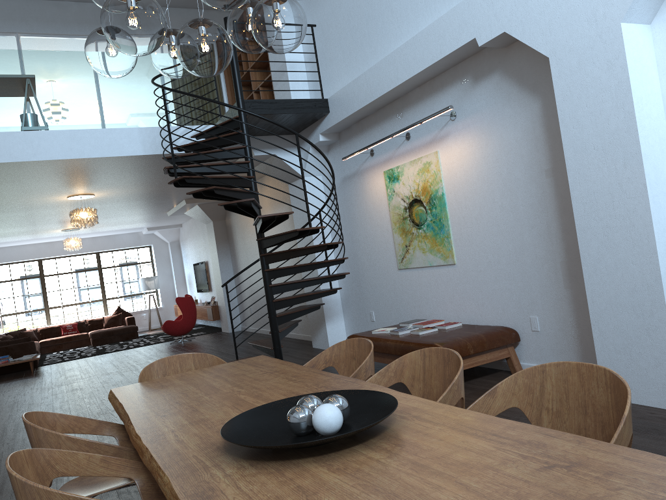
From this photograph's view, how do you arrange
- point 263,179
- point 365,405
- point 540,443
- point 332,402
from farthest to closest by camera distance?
1. point 263,179
2. point 365,405
3. point 332,402
4. point 540,443

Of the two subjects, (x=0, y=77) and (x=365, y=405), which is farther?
(x=0, y=77)

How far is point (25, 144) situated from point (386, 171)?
14.1 feet

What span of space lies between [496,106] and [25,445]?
213 inches

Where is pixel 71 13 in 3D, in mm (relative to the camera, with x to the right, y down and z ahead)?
(-4491, -4044, 9894)

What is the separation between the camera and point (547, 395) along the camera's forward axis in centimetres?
209

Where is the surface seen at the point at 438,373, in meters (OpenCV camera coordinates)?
(0.49, 0.57, 2.68)

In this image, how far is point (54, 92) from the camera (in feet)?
23.1

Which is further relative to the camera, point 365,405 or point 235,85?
point 235,85

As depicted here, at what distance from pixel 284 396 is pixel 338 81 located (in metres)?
5.95

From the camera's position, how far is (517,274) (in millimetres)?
5256

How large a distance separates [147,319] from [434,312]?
13.0 metres

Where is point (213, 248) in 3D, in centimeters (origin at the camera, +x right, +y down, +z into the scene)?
(-274, -4, 1325)

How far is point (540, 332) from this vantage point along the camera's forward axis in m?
5.10

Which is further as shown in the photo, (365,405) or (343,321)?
(343,321)

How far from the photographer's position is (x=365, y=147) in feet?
22.3

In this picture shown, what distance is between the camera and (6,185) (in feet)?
26.1

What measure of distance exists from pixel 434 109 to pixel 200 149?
2977 millimetres

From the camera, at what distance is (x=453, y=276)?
20.0 ft

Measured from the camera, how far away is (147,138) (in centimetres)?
745

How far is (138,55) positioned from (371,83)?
15.0 ft

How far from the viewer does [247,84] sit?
34.6 feet

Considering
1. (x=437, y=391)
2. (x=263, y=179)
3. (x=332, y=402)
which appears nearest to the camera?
(x=332, y=402)
